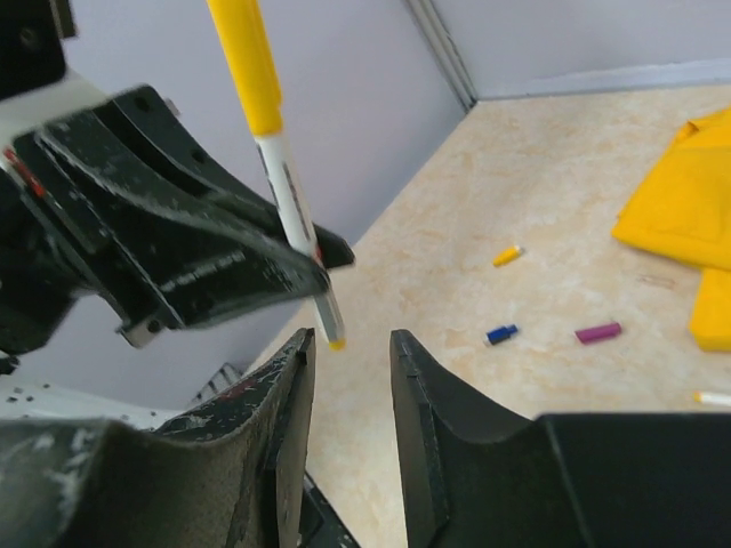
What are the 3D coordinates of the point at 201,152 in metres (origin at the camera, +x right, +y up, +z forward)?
(-0.071, 0.055, 0.195)

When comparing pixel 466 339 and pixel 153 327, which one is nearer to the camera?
pixel 153 327

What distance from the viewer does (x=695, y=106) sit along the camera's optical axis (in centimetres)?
56.3

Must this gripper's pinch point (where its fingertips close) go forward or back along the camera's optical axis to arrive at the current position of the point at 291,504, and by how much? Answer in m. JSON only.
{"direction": "back", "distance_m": 0.052}

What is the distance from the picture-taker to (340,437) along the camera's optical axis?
0.56 meters

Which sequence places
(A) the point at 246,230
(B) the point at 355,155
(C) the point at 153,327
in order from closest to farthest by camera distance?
(A) the point at 246,230 < (C) the point at 153,327 < (B) the point at 355,155

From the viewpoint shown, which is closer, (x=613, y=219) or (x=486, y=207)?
(x=613, y=219)

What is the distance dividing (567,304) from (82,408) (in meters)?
0.52

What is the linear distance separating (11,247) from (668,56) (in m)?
0.79

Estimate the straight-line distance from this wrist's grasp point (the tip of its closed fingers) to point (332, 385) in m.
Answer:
0.50

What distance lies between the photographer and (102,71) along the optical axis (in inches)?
23.99

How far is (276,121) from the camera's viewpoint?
0.455ft

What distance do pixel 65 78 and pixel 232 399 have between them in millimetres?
185

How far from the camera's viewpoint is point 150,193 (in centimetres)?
17.2

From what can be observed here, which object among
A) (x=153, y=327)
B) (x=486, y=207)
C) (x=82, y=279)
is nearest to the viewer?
(x=153, y=327)

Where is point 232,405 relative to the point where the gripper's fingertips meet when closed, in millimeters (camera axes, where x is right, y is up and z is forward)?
(-22, -4, -64)

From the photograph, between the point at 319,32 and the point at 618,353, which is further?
the point at 319,32

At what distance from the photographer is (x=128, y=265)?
0.19 m

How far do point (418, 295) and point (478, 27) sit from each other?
524mm

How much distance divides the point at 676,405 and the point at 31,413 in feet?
1.93

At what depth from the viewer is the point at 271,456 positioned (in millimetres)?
78

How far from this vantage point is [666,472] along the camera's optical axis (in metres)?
0.03

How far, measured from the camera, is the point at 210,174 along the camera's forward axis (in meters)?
0.19

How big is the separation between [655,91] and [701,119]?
0.12 meters

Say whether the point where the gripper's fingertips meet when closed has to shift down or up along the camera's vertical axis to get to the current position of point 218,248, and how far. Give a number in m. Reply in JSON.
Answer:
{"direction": "up", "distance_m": 0.032}

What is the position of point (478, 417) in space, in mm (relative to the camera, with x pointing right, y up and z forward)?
(19, -24, 77)

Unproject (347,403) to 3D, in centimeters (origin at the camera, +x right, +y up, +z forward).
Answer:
(-2.3, -16.6, 59.1)
